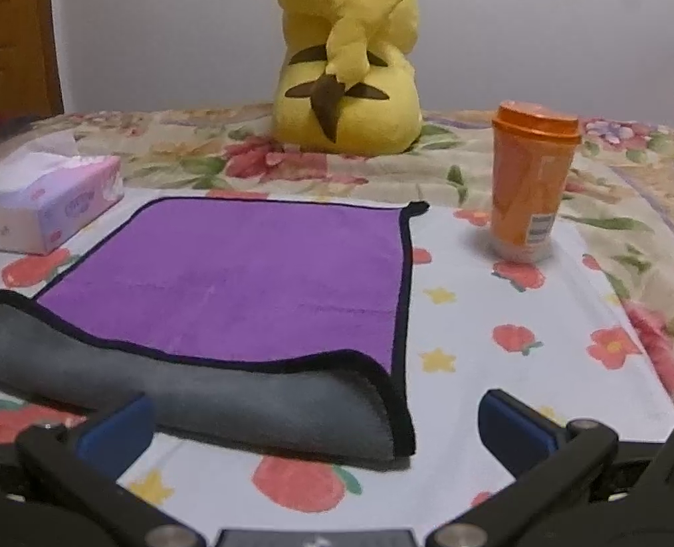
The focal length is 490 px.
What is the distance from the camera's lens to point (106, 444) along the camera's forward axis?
0.319 feet

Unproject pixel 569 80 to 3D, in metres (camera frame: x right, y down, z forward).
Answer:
(0.845, -0.699, 1.543)

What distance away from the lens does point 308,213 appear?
0.51m

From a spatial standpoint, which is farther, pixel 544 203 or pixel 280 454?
pixel 544 203

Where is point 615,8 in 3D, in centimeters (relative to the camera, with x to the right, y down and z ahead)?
(100.7, -95.2, 136.6)

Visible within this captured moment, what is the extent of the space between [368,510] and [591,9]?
5.959 ft

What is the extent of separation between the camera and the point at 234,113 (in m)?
1.00

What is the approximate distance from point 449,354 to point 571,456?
245mm

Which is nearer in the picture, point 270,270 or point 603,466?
point 603,466

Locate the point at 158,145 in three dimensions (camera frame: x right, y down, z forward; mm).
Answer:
(-330, -239, 851)

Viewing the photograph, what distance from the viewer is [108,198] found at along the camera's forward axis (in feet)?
1.73

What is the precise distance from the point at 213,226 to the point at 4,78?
5.360 ft

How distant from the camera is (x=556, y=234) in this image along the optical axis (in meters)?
0.48

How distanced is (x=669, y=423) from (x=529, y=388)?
99mm

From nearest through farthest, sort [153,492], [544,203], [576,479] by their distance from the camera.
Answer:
[576,479] → [153,492] → [544,203]

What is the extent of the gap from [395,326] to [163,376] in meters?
0.16

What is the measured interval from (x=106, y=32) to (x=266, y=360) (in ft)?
6.32

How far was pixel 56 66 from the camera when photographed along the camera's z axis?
67.02 inches

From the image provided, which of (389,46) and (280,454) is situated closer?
(280,454)

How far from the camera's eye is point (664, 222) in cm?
56.3

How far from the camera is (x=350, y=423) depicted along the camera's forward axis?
238mm

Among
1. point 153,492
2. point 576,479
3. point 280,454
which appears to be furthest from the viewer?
point 280,454

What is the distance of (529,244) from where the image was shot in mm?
420
